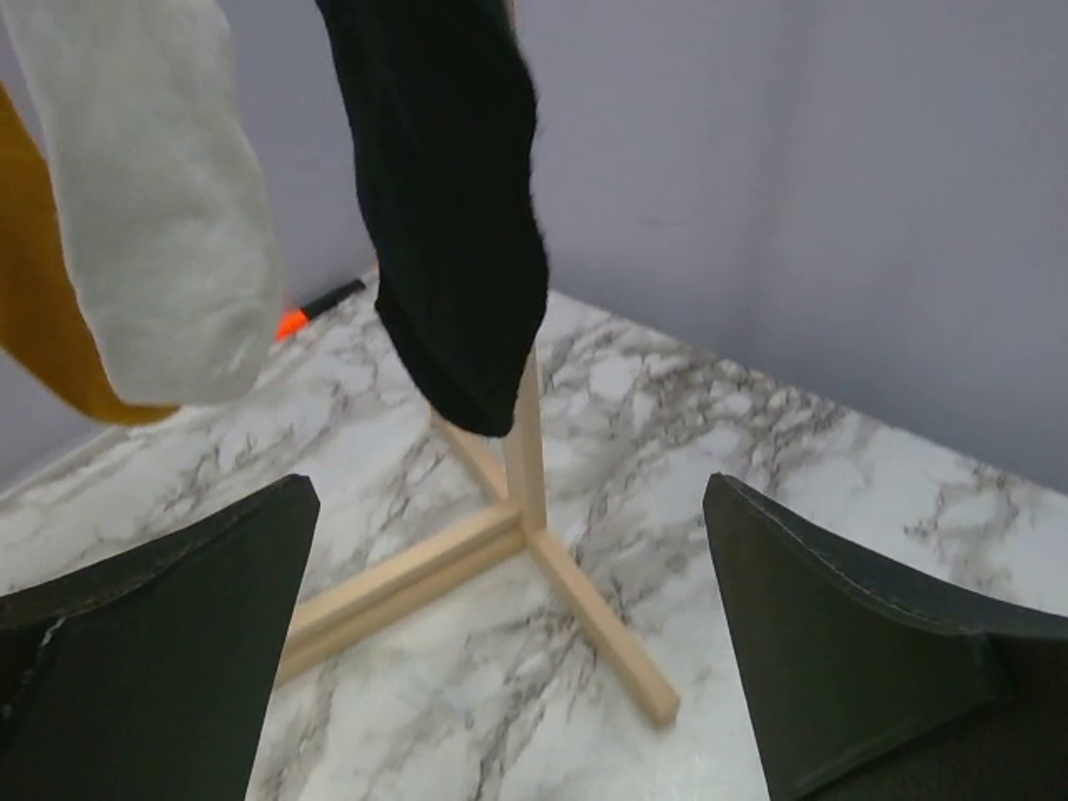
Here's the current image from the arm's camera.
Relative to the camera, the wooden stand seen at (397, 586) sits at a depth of 368 millimetres.
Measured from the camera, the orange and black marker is 601 millimetres away.
